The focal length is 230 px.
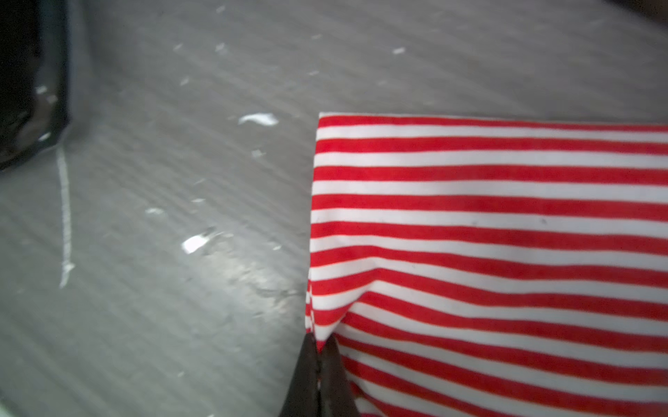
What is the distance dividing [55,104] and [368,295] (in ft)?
0.515

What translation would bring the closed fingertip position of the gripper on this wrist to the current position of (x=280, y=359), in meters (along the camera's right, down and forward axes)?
(-0.017, 0.010, 0.006)

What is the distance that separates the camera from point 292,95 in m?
0.103

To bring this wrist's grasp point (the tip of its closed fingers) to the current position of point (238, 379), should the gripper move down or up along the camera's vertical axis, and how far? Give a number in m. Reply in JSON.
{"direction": "down", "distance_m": 0.020}

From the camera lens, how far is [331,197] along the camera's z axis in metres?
0.092

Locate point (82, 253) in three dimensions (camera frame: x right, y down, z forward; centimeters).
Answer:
(-12.1, 2.1, 11.8)

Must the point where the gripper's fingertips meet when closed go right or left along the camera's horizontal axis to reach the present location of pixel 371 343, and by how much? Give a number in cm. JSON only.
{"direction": "right", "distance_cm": 2.0}

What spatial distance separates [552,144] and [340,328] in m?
0.099

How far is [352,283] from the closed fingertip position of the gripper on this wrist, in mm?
29

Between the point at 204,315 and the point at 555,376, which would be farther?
the point at 204,315

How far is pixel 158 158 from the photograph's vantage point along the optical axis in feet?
0.370

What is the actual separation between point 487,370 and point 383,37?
125 millimetres

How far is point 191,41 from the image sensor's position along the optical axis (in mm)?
111

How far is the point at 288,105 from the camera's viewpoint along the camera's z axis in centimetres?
10.3

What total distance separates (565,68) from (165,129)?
0.551 feet

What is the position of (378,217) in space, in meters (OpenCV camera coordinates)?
(0.021, 0.003, 0.089)

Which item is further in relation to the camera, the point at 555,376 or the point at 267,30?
the point at 267,30

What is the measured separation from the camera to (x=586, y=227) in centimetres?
8.0

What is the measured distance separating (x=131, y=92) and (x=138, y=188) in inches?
1.79

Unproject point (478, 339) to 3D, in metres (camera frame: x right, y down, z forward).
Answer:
(0.056, 0.043, 0.083)

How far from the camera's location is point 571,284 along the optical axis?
80mm

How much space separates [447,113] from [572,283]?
0.071m

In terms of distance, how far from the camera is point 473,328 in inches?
3.28

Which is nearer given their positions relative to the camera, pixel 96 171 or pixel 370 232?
pixel 370 232

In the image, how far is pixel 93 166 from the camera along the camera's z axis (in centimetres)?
11.8
